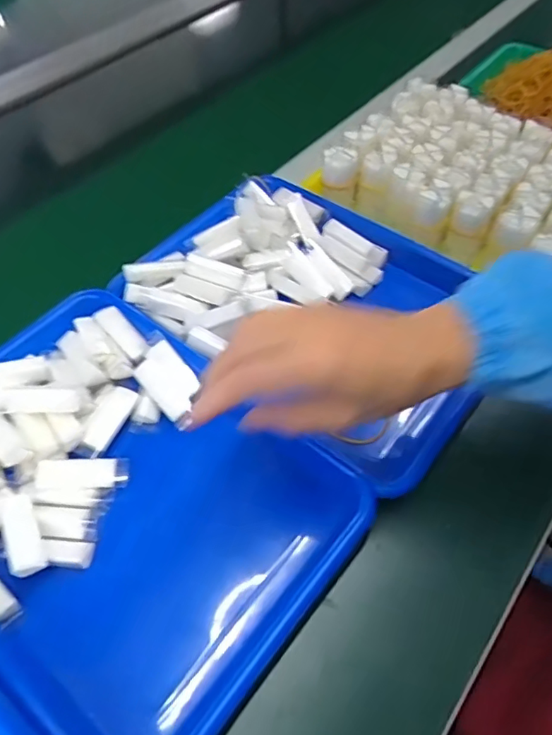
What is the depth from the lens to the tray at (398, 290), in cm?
50.0
